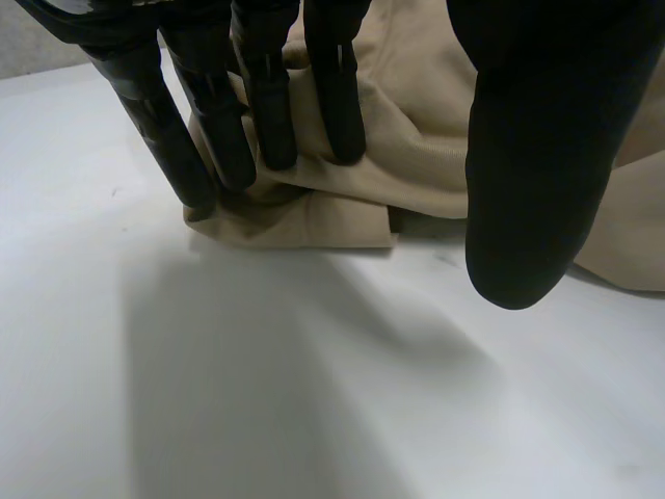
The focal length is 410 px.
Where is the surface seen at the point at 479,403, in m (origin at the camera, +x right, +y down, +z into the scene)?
(0.069, 0.072, 0.193)

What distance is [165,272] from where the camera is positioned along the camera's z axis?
10.39 inches

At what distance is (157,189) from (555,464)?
12.67 inches

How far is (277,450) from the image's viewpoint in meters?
0.18

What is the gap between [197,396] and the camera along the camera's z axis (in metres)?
0.20

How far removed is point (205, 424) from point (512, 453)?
139 millimetres

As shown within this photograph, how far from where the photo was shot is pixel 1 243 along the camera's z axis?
291 millimetres

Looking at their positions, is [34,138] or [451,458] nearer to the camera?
[451,458]

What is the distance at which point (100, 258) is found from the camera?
10.87 inches

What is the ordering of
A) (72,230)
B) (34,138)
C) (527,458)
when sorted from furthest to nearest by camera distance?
(34,138)
(72,230)
(527,458)

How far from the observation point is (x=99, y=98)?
49.7cm

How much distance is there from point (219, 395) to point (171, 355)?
0.126 feet

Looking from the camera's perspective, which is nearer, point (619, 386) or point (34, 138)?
point (619, 386)

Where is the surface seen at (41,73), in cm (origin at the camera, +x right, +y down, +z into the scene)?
(-42.8, -26.3, 59.2)

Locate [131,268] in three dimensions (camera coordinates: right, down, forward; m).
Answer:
(-0.133, 0.010, 0.268)

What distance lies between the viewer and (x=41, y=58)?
0.59m

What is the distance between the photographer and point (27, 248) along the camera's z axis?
286mm

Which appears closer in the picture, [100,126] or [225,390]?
[225,390]

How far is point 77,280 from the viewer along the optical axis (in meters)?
0.26

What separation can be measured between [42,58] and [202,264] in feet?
1.83

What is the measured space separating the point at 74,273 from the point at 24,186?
0.14 m

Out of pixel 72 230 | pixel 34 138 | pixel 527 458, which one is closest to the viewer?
pixel 527 458

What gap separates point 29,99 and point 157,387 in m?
0.49
